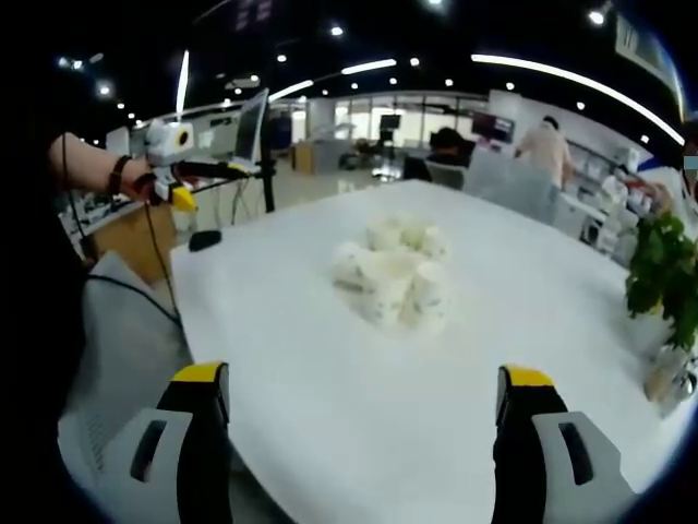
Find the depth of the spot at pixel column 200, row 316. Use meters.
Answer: About 0.304 m
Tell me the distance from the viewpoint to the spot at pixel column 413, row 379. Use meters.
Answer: About 0.244 m
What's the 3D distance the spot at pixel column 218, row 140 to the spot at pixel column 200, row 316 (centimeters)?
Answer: About 620.1 cm
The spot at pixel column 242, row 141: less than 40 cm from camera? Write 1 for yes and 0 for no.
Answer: 0
